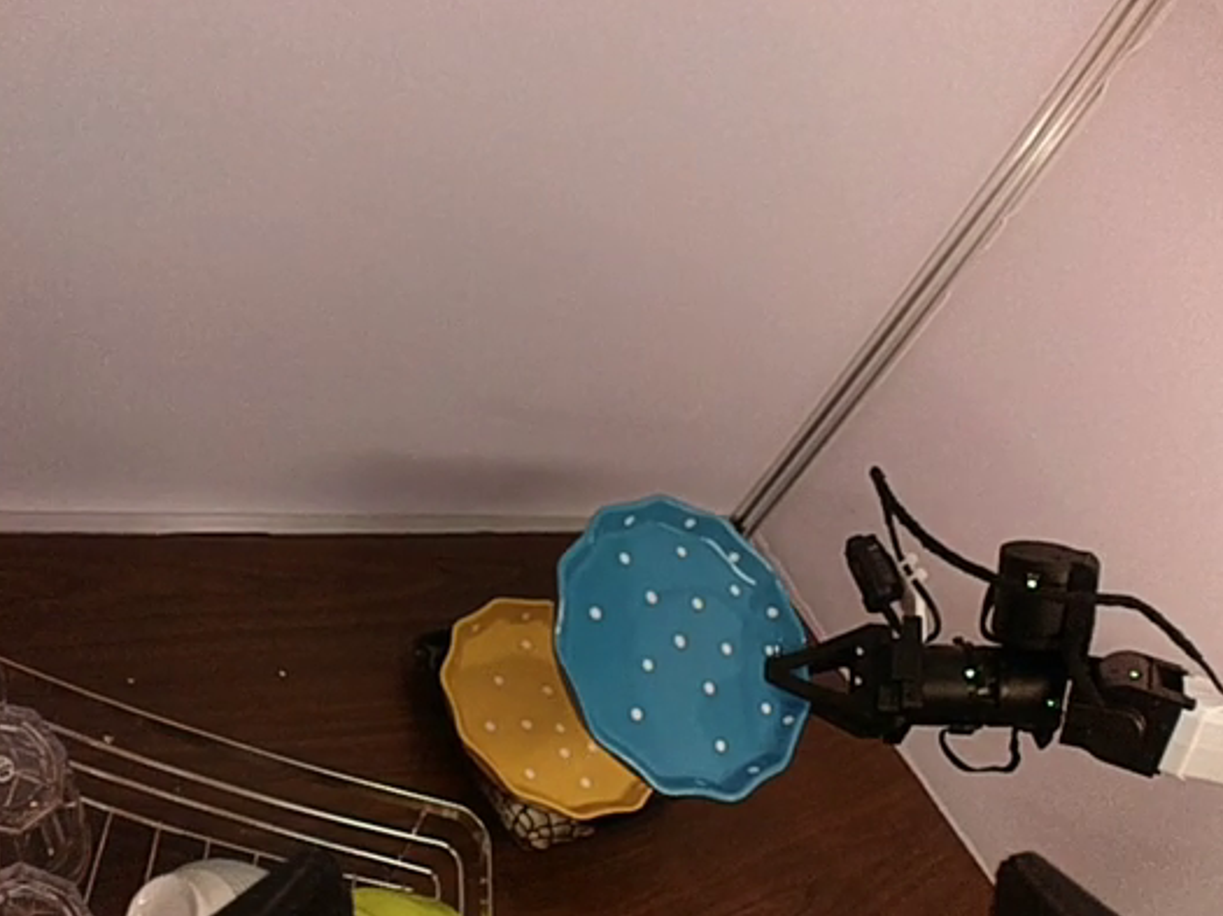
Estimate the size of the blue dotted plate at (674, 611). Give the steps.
Physical span ≈ 19.5 cm
Opposite edges: (611, 507), (751, 788)
Span in pixels = √((751 − 611)² + (788 − 507)²) = 314 px
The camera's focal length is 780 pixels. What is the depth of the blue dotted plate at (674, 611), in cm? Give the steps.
Distance from the camera = focal length × physical span ÷ span in pixels = 780 × 19.5 ÷ 314 = 48.4 cm
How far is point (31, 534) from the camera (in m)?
0.447
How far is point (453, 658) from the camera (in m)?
0.550
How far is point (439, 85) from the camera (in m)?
0.440
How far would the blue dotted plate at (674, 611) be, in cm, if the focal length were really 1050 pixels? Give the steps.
Distance from the camera = focal length × physical span ÷ span in pixels = 1050 × 19.5 ÷ 314 = 65.2 cm
